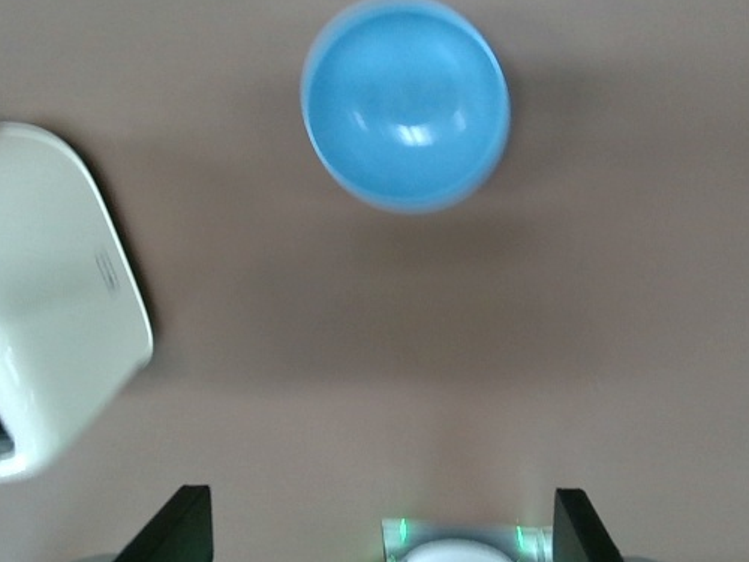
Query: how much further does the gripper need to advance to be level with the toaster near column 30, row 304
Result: 231 mm
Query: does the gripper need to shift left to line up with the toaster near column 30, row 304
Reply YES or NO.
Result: YES
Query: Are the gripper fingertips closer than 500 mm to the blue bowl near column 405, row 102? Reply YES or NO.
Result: YES
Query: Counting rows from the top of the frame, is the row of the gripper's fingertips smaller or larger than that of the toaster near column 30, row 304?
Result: larger
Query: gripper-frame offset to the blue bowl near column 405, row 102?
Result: left: 3 mm / up: 168 mm / forward: 269 mm
